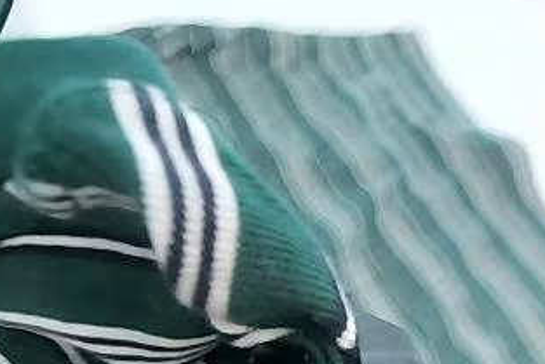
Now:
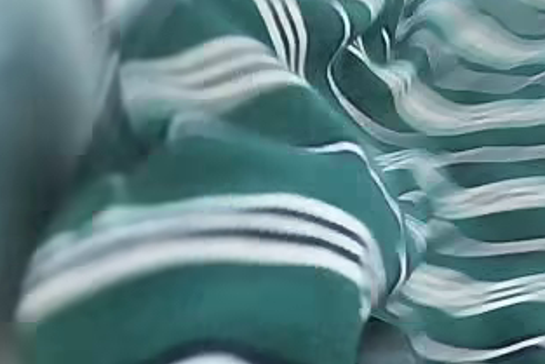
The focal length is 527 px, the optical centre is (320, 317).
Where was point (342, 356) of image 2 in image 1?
moved
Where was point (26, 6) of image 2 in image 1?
out of view
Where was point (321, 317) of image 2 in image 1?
moved
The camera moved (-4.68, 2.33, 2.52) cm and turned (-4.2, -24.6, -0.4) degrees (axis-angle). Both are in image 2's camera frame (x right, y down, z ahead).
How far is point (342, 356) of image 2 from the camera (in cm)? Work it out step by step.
Match in image 1: it moved, so can't triangulate
Estimated depth ≈ 6.3 cm
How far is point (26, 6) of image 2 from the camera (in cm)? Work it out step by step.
Match in image 1: out of view, so can't triangulate
Estimated depth ≈ 9.8 cm
